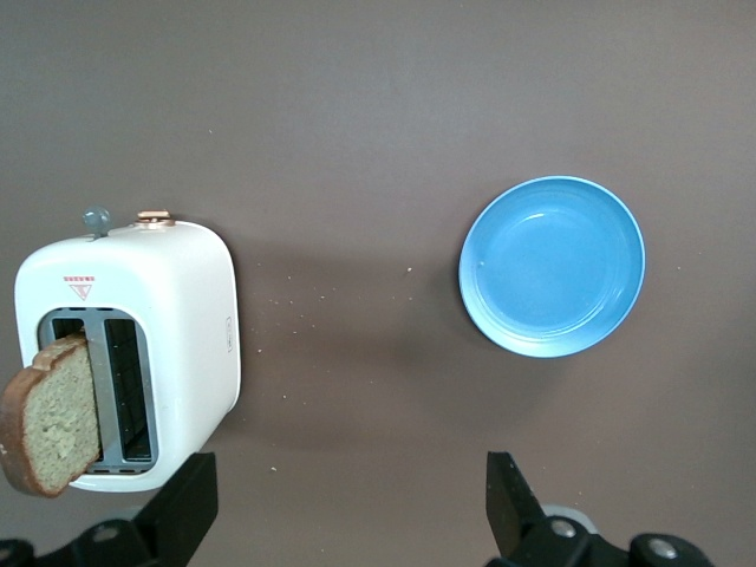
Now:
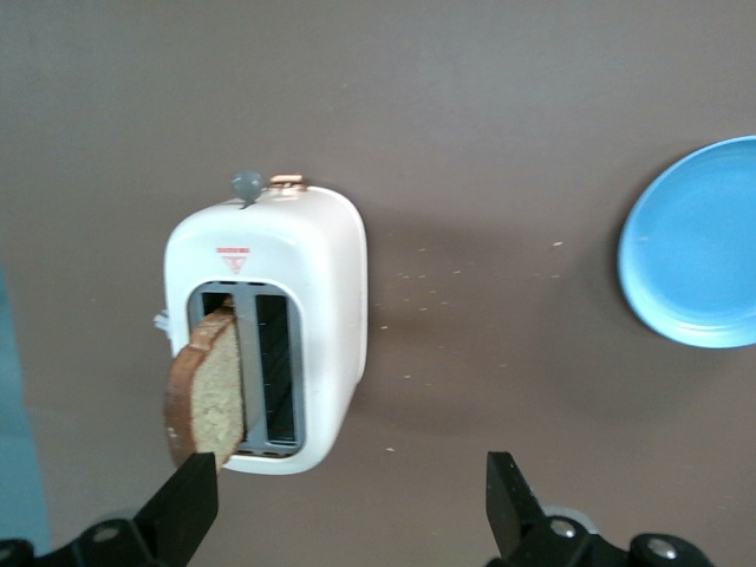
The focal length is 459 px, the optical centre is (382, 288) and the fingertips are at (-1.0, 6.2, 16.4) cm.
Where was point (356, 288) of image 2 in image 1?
[220, 313]
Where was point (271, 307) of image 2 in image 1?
[123, 331]
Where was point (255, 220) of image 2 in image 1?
[100, 250]
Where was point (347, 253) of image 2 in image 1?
[205, 280]
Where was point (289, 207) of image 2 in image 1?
[141, 238]
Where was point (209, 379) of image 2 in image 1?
[50, 398]
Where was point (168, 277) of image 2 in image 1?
[17, 305]
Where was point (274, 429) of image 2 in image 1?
[135, 448]
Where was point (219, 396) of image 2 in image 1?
[63, 415]
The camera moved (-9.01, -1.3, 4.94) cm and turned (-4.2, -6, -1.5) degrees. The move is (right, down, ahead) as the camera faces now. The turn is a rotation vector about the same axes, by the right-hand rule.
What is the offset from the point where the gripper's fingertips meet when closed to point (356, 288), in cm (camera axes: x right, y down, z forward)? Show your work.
Same point in image 1: (220, 313)
Lens distortion: small
Corrected for the turn = (220, 313) rotated by (4.2, 6, 1.5) degrees = (272, 276)
Shift in x = 272 - 356 = -84 px
Pixels from centre = 272 - 382 = -110 px
Depth = (focal length * move right - pixels from centre * move ahead) / shift = (459 * (-9.01) - (-110) * 4.94) / (-84) = (-4135.59 - (-543.4)) / (-84) = -3592.19 / (-84) = 42.8 cm
Right of the camera = (x - centre x) * depth / focal length = (356 - 382) * 42.8 / 459 = -2.4 cm
Down from the camera = (y - centre y) * depth / focal length = (288 - 288) * 42.8 / 459 = 0.0 cm
From the fingertips = (right, down, depth) - fingertips = (-2.4, 0.0, 42.8) - (-1.0, 6.2, 16.4) = (-1.4, -6.2, 26.4) cm
Between the fingers? no
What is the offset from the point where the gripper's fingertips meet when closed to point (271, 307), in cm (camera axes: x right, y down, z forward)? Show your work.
Same point in image 1: (123, 331)
Lens distortion: small
Corrected for the turn = (123, 331) rotated by (4.2, 6, 1.5) degrees = (183, 290)
Shift in x = 183 - 271 = -88 px
Pixels from centre = 183 - 382 = -199 px
Depth = (focal length * move right - pixels from centre * move ahead) / shift = (459 * (-9.01) - (-199) * 4.94) / (-88) = (-4135.59 - (-983.06)) / (-88) = -3152.53 / (-88) = 35.8 cm
Right of the camera = (x - centre x) * depth / focal length = (271 - 382) * 35.8 / 459 = -8.7 cm
Down from the camera = (y - centre y) * depth / focal length = (307 - 288) * 35.8 / 459 = 1.5 cm
From the fingertips = (right, down, depth) - fingertips = (-8.7, 1.5, 35.8) - (-1.0, 6.2, 16.4) = (-7.7, -4.7, 19.4) cm
Between the fingers? no
